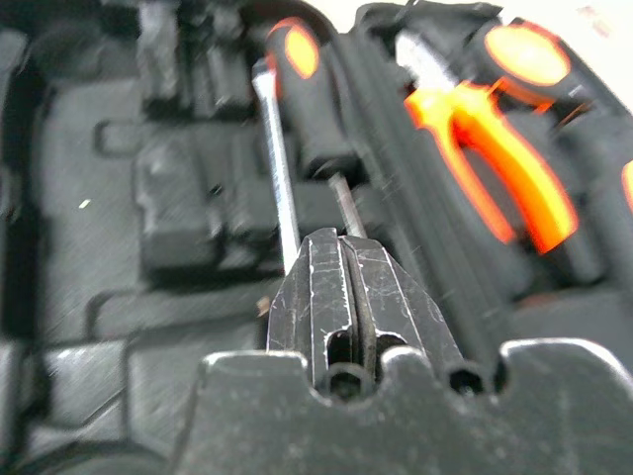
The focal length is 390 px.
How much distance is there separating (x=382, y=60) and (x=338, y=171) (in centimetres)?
7.1

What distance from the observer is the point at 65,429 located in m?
0.095

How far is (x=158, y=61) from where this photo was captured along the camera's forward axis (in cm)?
16.4

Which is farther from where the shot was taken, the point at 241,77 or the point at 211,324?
the point at 241,77

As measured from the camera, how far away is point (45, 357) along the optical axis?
3.97 inches

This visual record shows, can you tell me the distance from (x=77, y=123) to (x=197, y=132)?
0.046 m

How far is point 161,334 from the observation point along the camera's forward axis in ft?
0.354

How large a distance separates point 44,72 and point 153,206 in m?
0.085

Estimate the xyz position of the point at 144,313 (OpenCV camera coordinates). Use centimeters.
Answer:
(-5.1, 2.3, 12.0)

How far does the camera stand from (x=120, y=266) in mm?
127

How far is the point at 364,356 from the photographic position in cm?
6.5

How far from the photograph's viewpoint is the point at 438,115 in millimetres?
173

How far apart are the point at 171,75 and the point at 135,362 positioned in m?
0.117

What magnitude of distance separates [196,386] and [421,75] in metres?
0.186

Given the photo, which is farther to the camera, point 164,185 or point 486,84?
point 486,84

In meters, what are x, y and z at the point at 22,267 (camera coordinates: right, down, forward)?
(-0.085, 0.009, 0.114)

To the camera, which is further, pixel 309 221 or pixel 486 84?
pixel 486 84

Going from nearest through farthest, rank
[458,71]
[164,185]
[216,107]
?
[164,185]
[216,107]
[458,71]

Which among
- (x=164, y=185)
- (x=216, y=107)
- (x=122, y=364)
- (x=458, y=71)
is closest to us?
(x=122, y=364)

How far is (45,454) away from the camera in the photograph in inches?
3.60

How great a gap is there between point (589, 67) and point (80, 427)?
11.34 inches

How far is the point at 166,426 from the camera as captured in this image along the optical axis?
95 mm

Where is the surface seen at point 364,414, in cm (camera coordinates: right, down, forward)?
(0.7, 2.2, 4.9)
